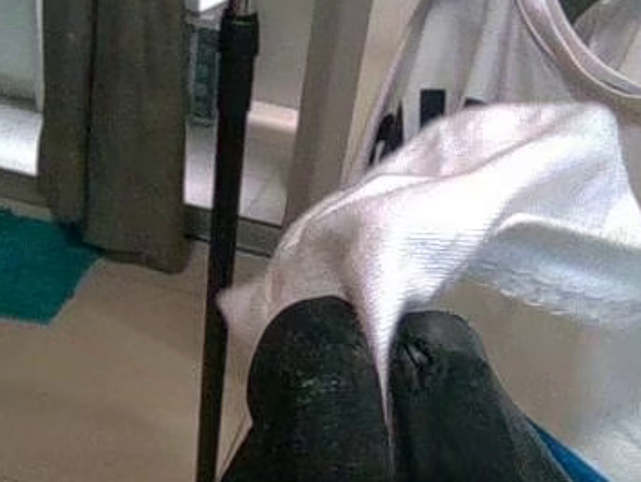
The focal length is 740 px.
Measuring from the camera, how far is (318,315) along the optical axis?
0.080m

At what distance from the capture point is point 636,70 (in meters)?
0.556

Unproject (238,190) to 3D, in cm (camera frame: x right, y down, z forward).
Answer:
(-6.8, -4.1, 61.9)

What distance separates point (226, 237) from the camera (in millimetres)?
641

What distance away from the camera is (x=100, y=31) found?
1257 mm

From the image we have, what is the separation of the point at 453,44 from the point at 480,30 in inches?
1.14

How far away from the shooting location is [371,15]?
91.2 centimetres

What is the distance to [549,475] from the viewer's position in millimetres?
62

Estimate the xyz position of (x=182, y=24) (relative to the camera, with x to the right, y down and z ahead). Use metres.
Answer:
(-0.231, -0.359, 1.252)

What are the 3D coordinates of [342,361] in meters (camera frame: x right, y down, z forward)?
(0.002, 0.012, 0.072)

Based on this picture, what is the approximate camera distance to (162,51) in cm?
126.1

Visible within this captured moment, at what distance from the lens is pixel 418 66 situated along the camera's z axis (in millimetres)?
631

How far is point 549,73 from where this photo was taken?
0.530 metres
